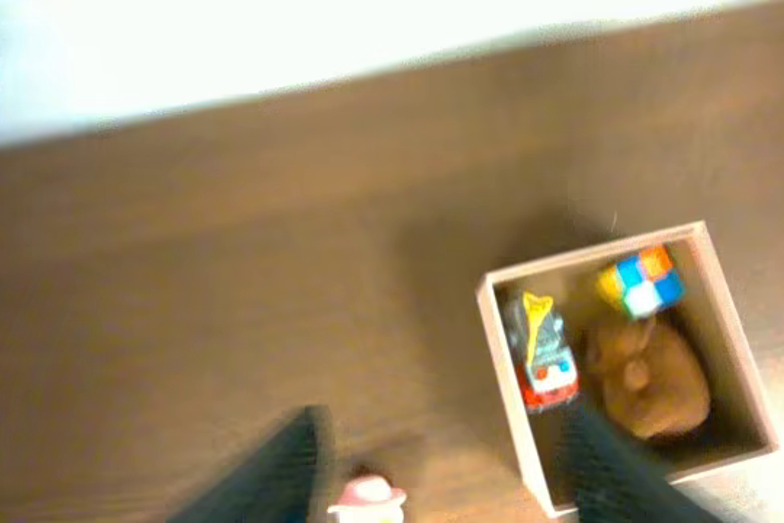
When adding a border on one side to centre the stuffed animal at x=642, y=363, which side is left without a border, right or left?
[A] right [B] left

[B]

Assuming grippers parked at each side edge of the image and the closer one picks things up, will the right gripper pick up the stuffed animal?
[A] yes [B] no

[A]

